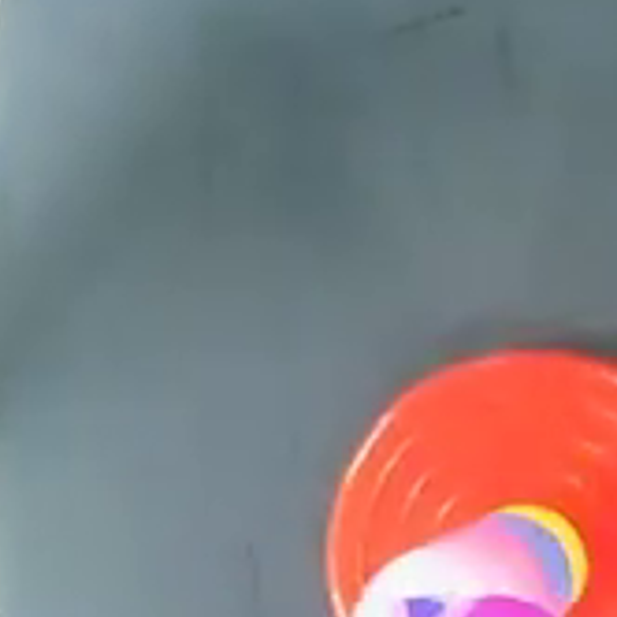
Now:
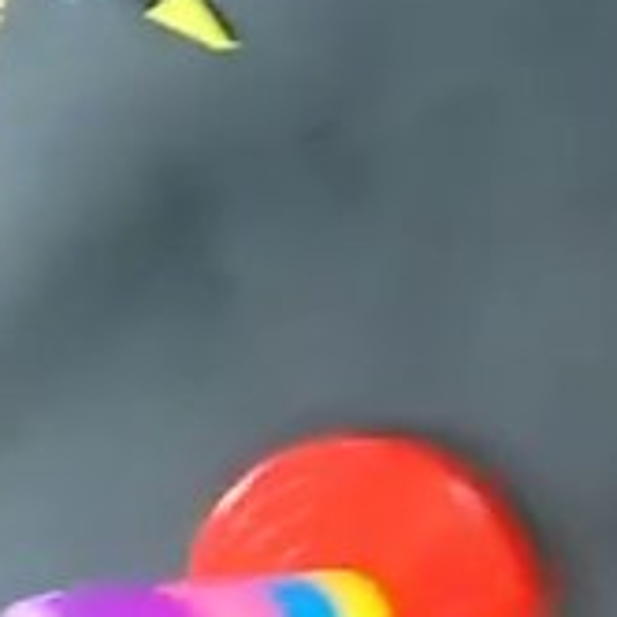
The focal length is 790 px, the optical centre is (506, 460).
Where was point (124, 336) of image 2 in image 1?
[206, 251]
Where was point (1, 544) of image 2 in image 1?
[60, 507]
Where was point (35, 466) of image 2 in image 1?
[102, 408]
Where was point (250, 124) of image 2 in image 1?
[344, 11]
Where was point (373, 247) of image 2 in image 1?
[512, 140]
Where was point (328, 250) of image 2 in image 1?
[458, 145]
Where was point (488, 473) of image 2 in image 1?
out of view
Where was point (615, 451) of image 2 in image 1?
out of view
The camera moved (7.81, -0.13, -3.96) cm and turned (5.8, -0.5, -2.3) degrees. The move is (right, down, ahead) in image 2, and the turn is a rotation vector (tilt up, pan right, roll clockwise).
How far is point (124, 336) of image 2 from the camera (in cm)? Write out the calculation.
Match in image 1: (206, 251)
Lens distortion: too large to triangulate
Depth by eye ≈ 41.5 cm
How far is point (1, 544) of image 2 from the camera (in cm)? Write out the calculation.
Match in image 1: (60, 507)
Lens distortion: too large to triangulate
Depth by eye ≈ 42.2 cm
